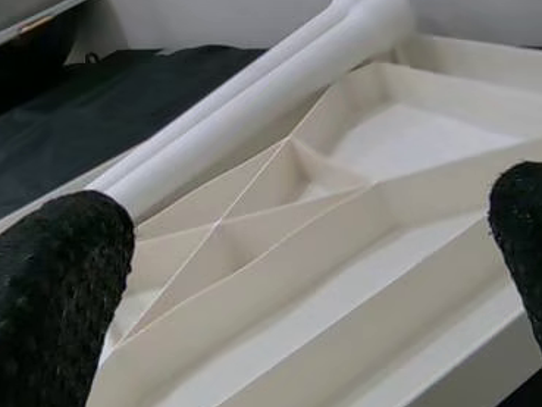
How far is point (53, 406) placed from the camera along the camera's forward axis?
72mm

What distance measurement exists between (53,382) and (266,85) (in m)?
0.41

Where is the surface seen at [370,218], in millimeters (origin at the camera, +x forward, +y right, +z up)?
(332, 55, -8)

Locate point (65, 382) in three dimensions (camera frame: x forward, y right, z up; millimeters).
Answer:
(75, -25, -22)

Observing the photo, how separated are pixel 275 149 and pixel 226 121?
0.05 meters

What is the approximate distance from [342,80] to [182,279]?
23.0cm

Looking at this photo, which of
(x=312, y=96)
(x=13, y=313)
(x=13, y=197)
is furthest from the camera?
(x=13, y=197)

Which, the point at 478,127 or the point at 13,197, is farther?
the point at 13,197

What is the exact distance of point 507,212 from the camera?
0.300ft

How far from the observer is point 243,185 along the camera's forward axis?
0.42 metres

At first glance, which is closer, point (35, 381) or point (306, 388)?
point (35, 381)

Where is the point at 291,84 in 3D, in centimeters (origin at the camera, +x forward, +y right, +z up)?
(46.5, 1.6, 9.4)

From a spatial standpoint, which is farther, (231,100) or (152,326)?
(231,100)

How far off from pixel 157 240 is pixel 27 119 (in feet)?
1.66

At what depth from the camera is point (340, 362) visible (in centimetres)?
25.2

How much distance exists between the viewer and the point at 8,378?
62 mm

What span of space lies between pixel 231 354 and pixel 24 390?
0.24 meters

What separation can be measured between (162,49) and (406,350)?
0.70 m

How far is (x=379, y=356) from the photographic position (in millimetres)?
255

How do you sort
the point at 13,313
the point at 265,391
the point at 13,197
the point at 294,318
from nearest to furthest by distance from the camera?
the point at 13,313 → the point at 265,391 → the point at 294,318 → the point at 13,197

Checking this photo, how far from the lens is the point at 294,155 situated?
1.395 ft

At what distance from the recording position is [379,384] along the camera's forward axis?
24.4cm

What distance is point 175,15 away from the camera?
849mm
